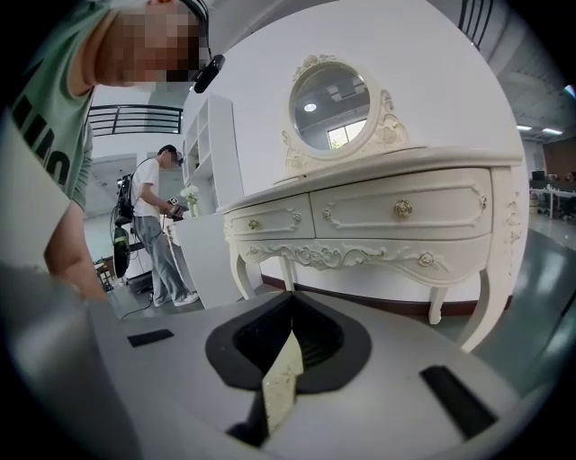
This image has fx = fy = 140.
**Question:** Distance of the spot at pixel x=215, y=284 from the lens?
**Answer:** Roughly 91.5 centimeters.

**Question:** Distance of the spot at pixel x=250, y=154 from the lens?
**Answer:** Roughly 98.8 centimeters.

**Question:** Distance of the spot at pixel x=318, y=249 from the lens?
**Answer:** Roughly 34.5 centimeters.

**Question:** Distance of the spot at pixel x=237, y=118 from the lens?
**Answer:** Roughly 100.3 centimeters.

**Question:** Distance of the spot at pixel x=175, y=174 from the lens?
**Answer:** Roughly 259.7 centimeters.

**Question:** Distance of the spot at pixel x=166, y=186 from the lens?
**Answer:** Roughly 245.2 centimeters.

